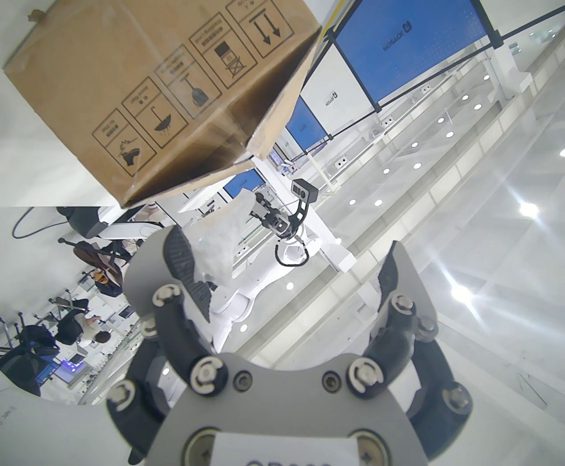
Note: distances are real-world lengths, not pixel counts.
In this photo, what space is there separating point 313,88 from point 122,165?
403.1 centimetres

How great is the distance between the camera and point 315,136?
433.9 cm

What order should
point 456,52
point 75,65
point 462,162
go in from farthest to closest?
point 462,162
point 456,52
point 75,65

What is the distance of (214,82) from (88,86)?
0.344 feet

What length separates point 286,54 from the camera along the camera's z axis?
16.6 cm

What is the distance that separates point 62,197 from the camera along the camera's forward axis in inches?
15.30

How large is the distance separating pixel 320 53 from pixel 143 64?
11.744 ft

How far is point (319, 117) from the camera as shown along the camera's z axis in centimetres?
379.0

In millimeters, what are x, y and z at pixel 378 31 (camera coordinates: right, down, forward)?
(914, -2076, 2018)

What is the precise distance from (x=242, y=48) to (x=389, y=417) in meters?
0.234

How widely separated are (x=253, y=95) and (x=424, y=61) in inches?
103.41

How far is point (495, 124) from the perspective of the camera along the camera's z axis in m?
5.541

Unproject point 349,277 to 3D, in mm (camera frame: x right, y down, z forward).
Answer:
(1926, 1398, 6600)

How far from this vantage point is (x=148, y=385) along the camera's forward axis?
0.226ft

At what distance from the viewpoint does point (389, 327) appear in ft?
0.248

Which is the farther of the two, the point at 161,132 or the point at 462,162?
the point at 462,162

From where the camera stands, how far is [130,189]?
0.612 ft

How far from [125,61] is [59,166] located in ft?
0.951

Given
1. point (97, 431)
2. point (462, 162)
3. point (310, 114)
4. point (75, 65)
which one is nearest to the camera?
point (75, 65)

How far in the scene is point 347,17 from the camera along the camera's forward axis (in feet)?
7.087

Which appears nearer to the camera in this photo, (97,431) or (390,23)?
(97,431)

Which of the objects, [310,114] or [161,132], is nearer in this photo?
[161,132]

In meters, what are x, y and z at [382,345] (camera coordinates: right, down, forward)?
(0.032, 0.039, 0.071)
